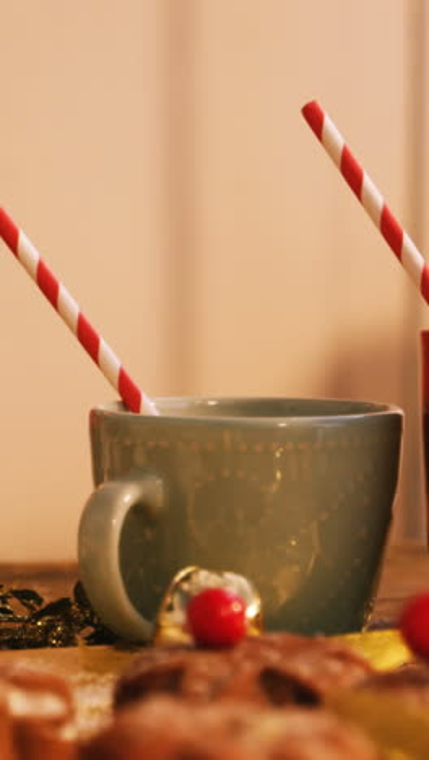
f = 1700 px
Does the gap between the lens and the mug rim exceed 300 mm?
yes

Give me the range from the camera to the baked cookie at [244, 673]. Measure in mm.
395 mm

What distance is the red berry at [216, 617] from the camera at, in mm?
415 mm

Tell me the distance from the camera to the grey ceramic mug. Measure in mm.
481 mm

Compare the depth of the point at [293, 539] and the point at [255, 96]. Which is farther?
the point at [255, 96]

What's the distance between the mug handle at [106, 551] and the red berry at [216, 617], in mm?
63 mm

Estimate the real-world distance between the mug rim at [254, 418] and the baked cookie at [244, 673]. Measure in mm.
114 mm

